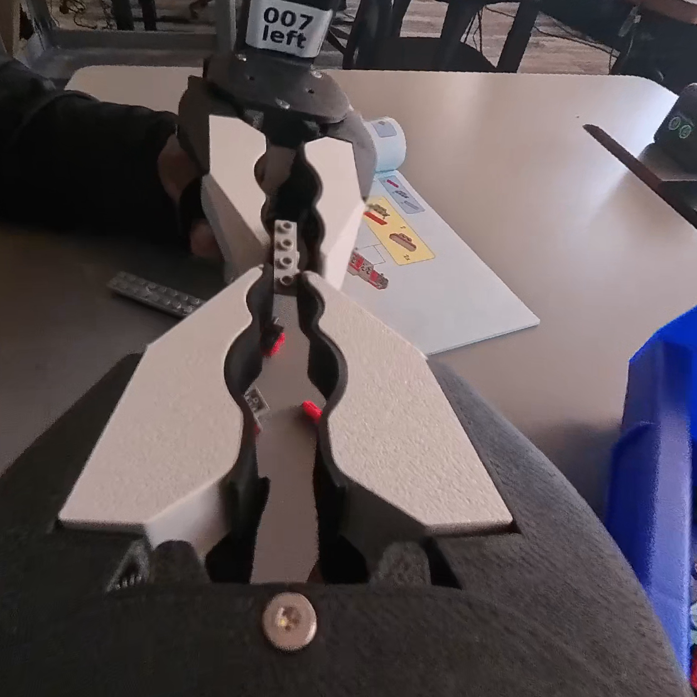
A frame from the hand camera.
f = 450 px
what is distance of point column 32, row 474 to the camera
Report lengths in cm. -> 6.6
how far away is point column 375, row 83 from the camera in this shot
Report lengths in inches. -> 21.3
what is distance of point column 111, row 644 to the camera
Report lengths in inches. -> 1.9
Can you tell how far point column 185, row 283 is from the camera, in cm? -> 28.8
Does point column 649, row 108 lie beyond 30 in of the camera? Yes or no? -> No
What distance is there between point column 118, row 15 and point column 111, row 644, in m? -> 2.855
